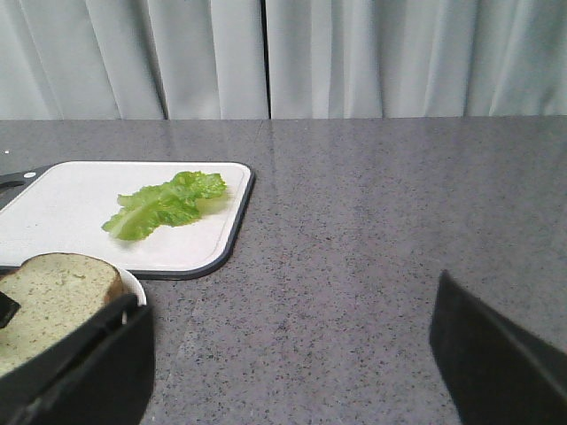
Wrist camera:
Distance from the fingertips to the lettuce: 426mm.
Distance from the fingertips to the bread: 311mm.
